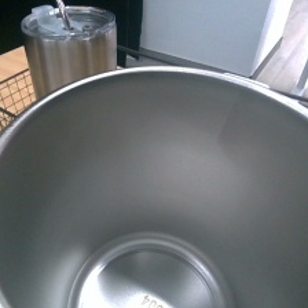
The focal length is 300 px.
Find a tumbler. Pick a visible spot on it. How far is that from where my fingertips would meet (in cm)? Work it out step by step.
Where the fingertips would meet: at (162, 182), depth: about 11.2 cm
Tumbler: at (69, 47), depth: about 25.3 cm
Ahead = object depth - fingertip depth = 25.3 - 11.2 = 14.1 cm
Right of the fingertips: about -6.7 cm
Down from the fingertips: about -10.6 cm
Distance = sqrt(ahead^2 + right^2 + down^2) = sqrt(14.1^2 + (-6.7)^2 + (-10.6)^2) = 18.9 cm
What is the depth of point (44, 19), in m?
0.281
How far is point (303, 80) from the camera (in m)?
1.674
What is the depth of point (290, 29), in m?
2.512
